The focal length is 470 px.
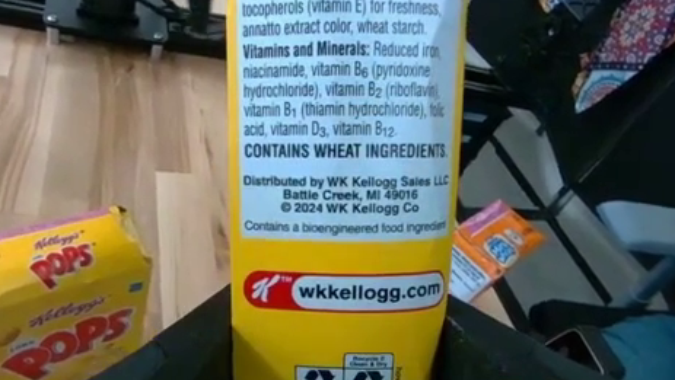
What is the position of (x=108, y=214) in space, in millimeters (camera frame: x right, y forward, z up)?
(-107, 211, -11)

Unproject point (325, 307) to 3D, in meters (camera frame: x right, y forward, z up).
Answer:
(-0.002, 0.078, -0.020)

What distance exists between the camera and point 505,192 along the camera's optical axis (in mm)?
2401

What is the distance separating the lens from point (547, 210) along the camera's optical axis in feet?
8.017

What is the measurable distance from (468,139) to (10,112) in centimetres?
64.9

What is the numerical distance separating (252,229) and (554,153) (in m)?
2.900

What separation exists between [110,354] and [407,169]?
0.231 m

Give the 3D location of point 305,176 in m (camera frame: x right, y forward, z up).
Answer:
(-0.005, 0.076, 0.002)

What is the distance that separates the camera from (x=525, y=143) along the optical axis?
2888 mm

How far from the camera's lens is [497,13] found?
319.1cm

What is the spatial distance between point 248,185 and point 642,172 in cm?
251.2

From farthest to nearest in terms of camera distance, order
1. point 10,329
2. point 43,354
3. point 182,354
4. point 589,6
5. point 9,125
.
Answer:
point 589,6 > point 9,125 > point 43,354 > point 10,329 > point 182,354

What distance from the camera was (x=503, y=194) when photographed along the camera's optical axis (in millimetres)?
2383

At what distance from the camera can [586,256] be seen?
2243mm

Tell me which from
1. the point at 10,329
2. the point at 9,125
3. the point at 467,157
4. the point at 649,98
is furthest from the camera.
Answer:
the point at 649,98

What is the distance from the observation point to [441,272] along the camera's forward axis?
0.276 feet

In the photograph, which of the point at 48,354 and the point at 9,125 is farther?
the point at 9,125

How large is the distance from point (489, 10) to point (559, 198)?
4.720 ft

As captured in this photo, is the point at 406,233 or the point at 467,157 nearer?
the point at 406,233

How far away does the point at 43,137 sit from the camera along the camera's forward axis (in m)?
0.391

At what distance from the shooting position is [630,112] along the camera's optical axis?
2291 mm

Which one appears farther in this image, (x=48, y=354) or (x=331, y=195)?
(x=48, y=354)

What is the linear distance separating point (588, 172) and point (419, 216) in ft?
8.826
